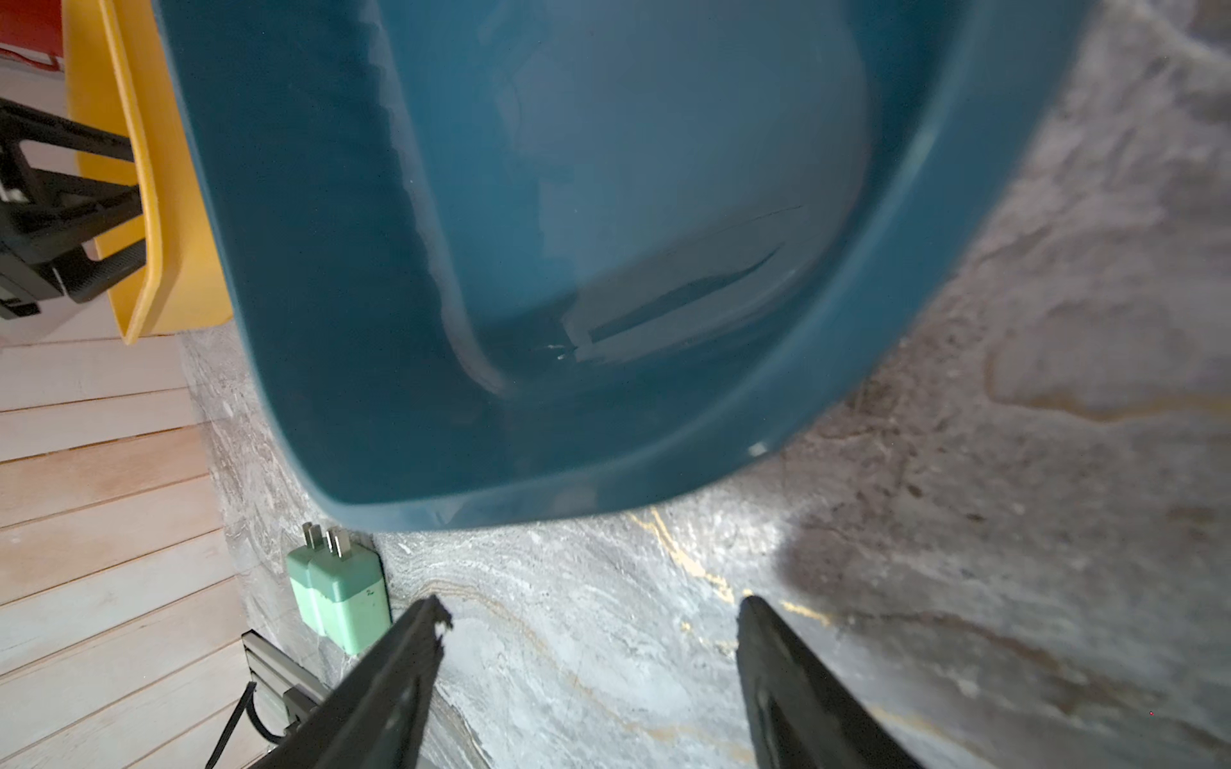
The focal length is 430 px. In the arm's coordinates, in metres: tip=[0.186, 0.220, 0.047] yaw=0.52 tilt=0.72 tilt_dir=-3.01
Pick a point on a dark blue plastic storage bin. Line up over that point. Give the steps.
Dark blue plastic storage bin: pixel (587, 231)
Where the gripper would land: (678, 548)
Error right in the image ~ -0.031 m
Error up in the image ~ 0.082 m
Image right, in the arm's axes = (cos(yaw), sin(yaw)) = (cos(0.52), sin(0.52)) = (0.868, 0.497)
Image up, in the arm's axes = (-sin(yaw), cos(yaw)) = (-0.497, 0.868)
Move = error right * image right + error up * image up = -0.031 * (0.868, 0.497) + 0.082 * (-0.497, 0.868) = (-0.068, 0.056) m
Target = tip + move = (0.186, 0.220) + (-0.068, 0.056) = (0.118, 0.276) m
Distance to move = sqrt((-0.068)**2 + 0.056**2) = 0.088 m
Lined up to begin with (within 0.02 m)? 0.088 >= 0.02, so no
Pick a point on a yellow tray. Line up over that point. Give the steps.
Yellow tray: pixel (173, 292)
Where the gripper would land: (678, 548)
Error right in the image ~ -0.260 m
Error up in the image ~ 0.063 m
Image right, in the arm's axes = (cos(yaw), sin(yaw)) = (cos(0.52), sin(0.52)) = (0.868, 0.497)
Image up, in the arm's axes = (-sin(yaw), cos(yaw)) = (-0.497, 0.868)
Move = error right * image right + error up * image up = -0.260 * (0.868, 0.497) + 0.063 * (-0.497, 0.868) = (-0.257, -0.075) m
Target = tip + move = (0.186, 0.220) + (-0.257, -0.075) = (-0.071, 0.145) m
Distance to move = sqrt((-0.257)**2 + (-0.075)**2) = 0.268 m
Lined up to begin with (within 0.02 m)? 0.268 >= 0.02, so no
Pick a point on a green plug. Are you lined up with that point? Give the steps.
Green plug: pixel (343, 570)
Where the gripper would land: (678, 548)
Error right in the image ~ -0.191 m
Error up in the image ~ -0.078 m
Image right, in the arm's axes = (cos(yaw), sin(yaw)) = (cos(0.52), sin(0.52)) = (0.868, 0.497)
Image up, in the arm's axes = (-sin(yaw), cos(yaw)) = (-0.497, 0.868)
Move = error right * image right + error up * image up = -0.191 * (0.868, 0.497) + (-0.078) * (-0.497, 0.868) = (-0.127, -0.163) m
Target = tip + move = (0.186, 0.220) + (-0.127, -0.163) = (0.059, 0.057) m
Distance to move = sqrt((-0.127)**2 + (-0.163)**2) = 0.207 m
Lined up (within 0.02 m)? 0.207 >= 0.02, so no
